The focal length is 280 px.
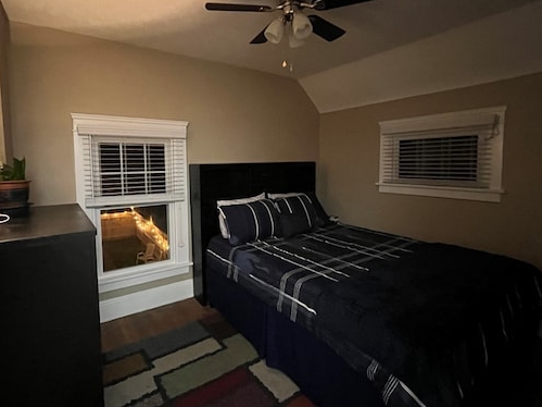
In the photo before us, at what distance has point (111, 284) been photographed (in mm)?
2470

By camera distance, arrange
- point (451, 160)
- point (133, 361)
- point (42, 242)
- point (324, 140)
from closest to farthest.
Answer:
point (42, 242)
point (133, 361)
point (451, 160)
point (324, 140)

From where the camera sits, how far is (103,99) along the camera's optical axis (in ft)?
7.37

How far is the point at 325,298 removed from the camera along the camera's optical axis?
5.40 ft

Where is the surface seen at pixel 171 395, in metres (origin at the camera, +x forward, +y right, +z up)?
(1.75, -0.61, -1.14)

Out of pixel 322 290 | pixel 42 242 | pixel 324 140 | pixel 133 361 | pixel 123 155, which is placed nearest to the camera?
pixel 42 242

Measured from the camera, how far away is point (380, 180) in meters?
3.44

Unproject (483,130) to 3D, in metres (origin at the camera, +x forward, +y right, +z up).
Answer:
(2.70, 1.90, 0.68)

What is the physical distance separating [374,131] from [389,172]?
1.72 ft

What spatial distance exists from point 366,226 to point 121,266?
2.81 meters

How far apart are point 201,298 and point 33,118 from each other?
2.13 meters

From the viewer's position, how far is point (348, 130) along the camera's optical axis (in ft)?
12.1

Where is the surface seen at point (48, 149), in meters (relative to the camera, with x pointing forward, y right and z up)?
(2.06, -1.77, 0.43)

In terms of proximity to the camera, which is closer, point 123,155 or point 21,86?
point 21,86

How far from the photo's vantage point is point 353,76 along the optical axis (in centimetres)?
316

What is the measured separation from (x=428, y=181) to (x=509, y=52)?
49.2 inches

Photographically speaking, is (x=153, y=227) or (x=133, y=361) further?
(x=153, y=227)

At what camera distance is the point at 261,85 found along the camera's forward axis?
10.6 feet

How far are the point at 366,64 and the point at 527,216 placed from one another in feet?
6.35

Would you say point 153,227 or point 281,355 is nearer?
point 281,355

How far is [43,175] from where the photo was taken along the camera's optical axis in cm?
207

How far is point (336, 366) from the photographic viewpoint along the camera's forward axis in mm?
1590

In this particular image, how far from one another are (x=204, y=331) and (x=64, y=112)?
2122 millimetres
